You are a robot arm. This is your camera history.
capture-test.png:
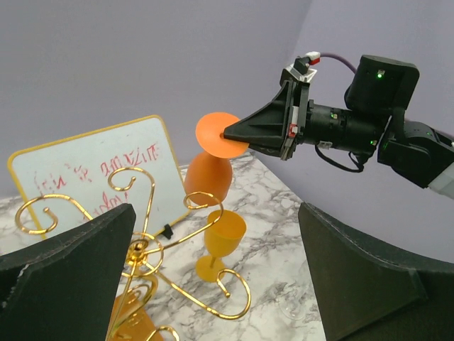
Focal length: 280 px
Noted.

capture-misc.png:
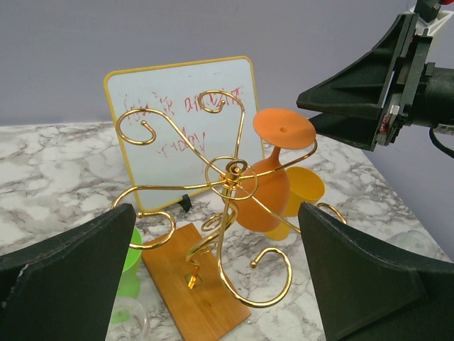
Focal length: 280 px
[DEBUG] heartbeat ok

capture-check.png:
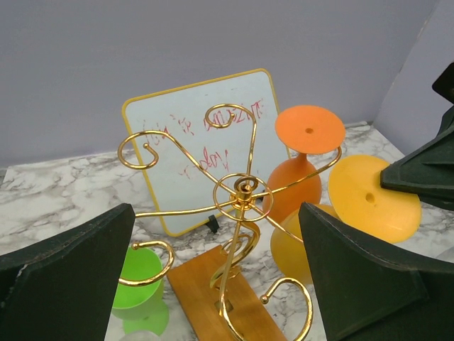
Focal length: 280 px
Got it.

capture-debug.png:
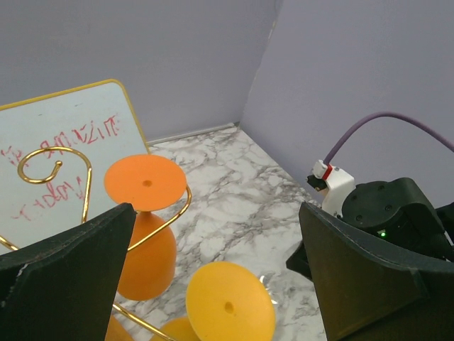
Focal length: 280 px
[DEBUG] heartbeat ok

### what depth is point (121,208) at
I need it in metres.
About 0.135 m.

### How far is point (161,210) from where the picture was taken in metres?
About 0.661 m.

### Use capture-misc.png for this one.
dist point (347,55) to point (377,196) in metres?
About 0.439 m.

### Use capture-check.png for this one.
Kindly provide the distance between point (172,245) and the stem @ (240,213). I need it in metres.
About 0.341 m.

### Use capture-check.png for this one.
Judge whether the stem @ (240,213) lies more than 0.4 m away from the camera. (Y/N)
N.

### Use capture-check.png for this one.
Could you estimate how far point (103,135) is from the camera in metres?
About 0.716 m.

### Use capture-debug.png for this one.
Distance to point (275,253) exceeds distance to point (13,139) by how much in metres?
About 0.235 m.

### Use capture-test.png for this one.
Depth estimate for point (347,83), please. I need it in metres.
About 0.826 m.

